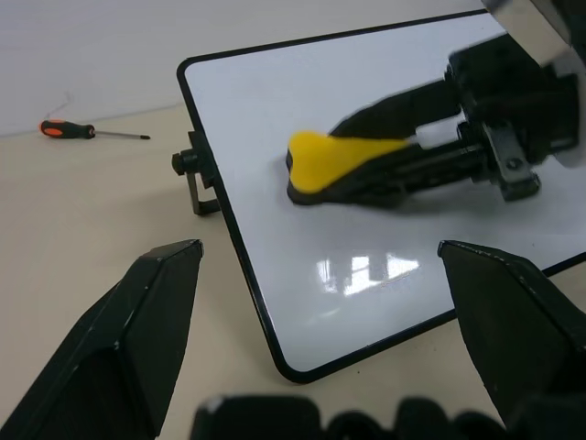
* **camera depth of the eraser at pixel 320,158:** 19.3cm
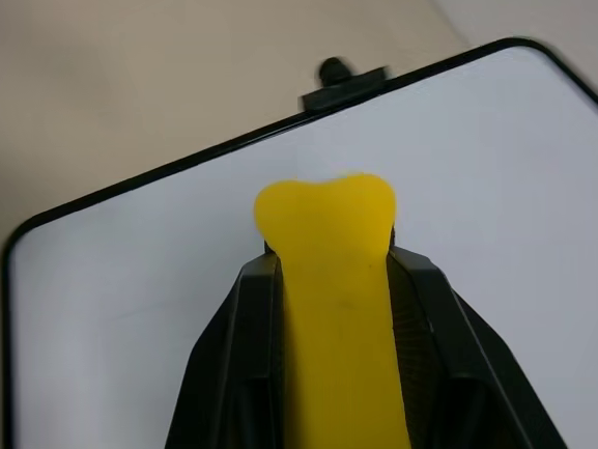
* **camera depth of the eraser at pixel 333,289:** 9.3cm
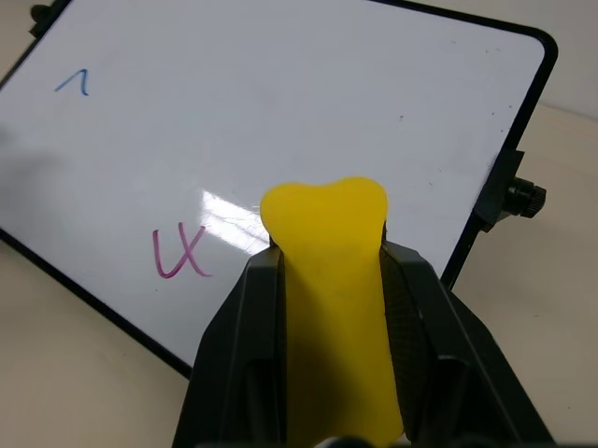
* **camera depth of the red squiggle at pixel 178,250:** 16.6cm
